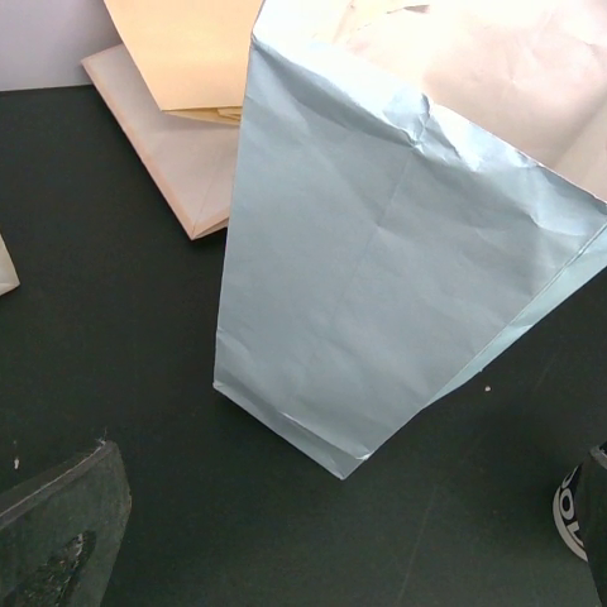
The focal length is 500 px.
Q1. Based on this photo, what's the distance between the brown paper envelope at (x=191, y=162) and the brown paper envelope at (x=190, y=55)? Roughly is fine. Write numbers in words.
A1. Ten centimetres.

